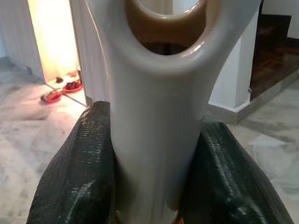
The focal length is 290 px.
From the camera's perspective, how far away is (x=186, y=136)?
0.064 metres

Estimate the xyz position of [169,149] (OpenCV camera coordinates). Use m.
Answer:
(0.004, 0.008, 0.065)

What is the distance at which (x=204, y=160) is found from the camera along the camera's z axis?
0.072 metres

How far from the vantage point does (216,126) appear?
0.261ft

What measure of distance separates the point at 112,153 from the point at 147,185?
12 millimetres

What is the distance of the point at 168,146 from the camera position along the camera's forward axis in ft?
0.210

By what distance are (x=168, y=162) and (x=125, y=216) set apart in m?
0.025

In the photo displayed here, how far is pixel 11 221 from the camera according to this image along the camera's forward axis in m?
1.042

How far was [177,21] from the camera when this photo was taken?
65mm

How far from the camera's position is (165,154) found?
0.065 m

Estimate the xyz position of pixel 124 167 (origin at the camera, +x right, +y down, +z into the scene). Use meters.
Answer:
(-0.006, 0.013, 0.070)

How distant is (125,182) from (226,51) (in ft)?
0.127

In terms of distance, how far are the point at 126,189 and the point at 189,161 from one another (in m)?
0.017

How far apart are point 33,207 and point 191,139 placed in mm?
37

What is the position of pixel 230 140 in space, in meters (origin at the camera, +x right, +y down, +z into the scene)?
(0.020, 0.007, 0.076)

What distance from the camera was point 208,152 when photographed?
73 mm

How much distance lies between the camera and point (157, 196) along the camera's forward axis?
0.075m
